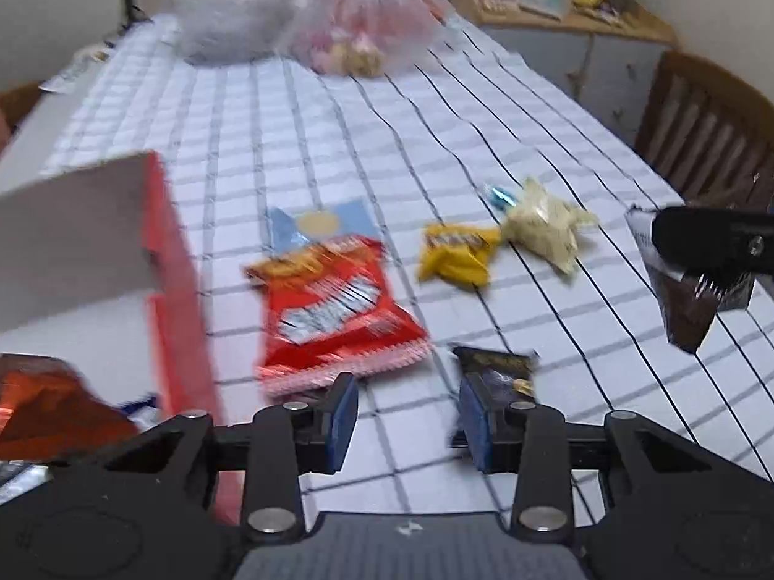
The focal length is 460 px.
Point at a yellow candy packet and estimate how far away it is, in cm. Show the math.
Pixel: (456, 257)
Opposite edges: (421, 249), (492, 259)
Apparent size = √((492 - 421)² + (259 - 249)²) = 72 px
Real size ≈ 5.3 cm
Depth = focal length × real size / apparent size = 460 × 5.3 / 72 = 33.9 cm
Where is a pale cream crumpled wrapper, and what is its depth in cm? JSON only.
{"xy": [546, 225], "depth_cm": 32.7}
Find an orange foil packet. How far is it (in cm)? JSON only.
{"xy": [42, 406], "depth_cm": 16.1}
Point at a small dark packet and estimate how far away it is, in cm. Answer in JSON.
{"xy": [496, 368], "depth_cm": 27.0}
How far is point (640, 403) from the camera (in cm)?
26.8
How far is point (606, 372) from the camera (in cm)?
28.6
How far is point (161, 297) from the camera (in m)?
0.18
